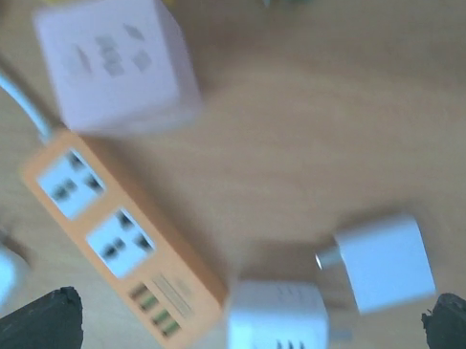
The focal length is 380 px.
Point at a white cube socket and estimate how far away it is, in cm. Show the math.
Pixel: (274, 343)
Edges: (227, 339), (327, 345)
Apparent span = sqrt((327 - 227)^2 + (345 - 339)^2) = 100 px
Real span: about 5.7 cm
Depth = focal length * real span / apparent span = 380 * 5.7 / 100 = 21.7 cm
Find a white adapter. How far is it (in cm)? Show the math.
Pixel: (388, 261)
Edges: (363, 226), (386, 307)
Apparent span = sqrt((386 - 363)^2 + (307 - 226)^2) = 84 px
Real span: about 5.2 cm
Depth = focal length * real span / apparent span = 380 * 5.2 / 84 = 23.5 cm
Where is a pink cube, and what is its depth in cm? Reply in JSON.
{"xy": [116, 56], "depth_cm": 17.8}
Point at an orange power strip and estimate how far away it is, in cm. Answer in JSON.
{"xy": [121, 240], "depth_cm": 24.0}
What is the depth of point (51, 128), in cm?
26.7
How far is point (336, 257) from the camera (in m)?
0.252
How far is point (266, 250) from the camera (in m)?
0.267
